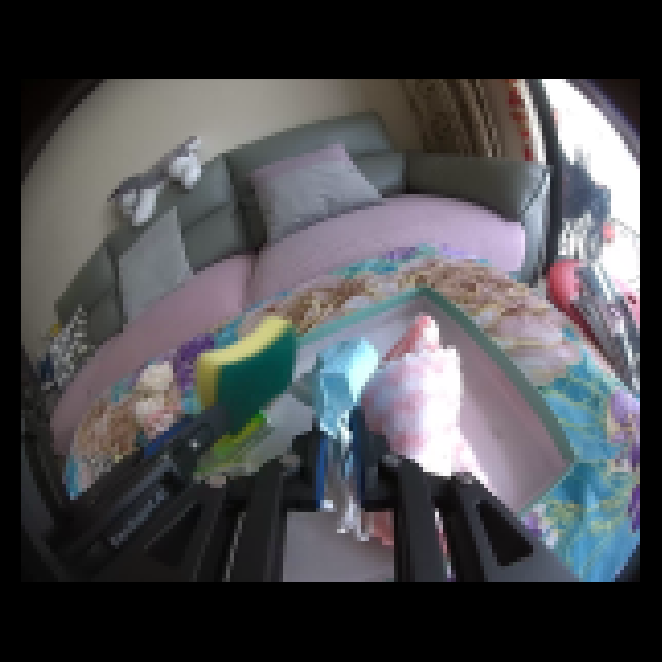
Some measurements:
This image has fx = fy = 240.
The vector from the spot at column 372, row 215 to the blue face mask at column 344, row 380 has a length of 64.8 cm.
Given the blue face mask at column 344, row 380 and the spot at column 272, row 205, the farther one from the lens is the spot at column 272, row 205.
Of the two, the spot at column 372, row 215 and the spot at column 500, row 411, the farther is the spot at column 372, row 215.
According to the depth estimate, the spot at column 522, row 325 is 18.7 cm from the camera.
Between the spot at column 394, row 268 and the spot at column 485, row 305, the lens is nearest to the spot at column 485, row 305.
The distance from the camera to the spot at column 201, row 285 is 64.6 cm.
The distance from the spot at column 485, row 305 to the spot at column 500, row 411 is 12.9 cm.
